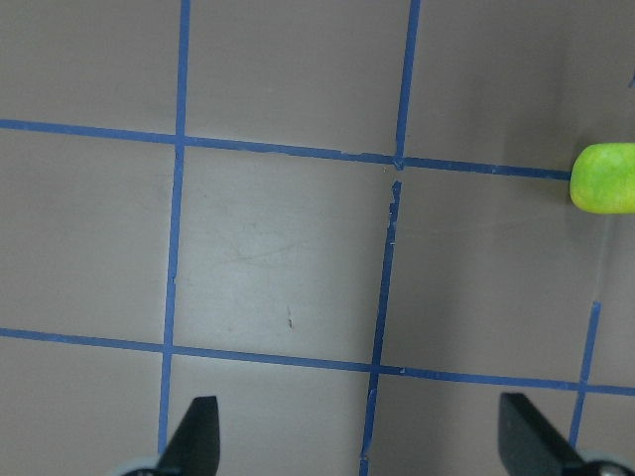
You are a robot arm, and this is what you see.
Input: Is the green apple found on the right side of the jaws from the camera's view?
Output: Yes.
Input: Compute the distance along the gripper's forward axis from the finger tips to the green apple.
Output: 288 mm more.
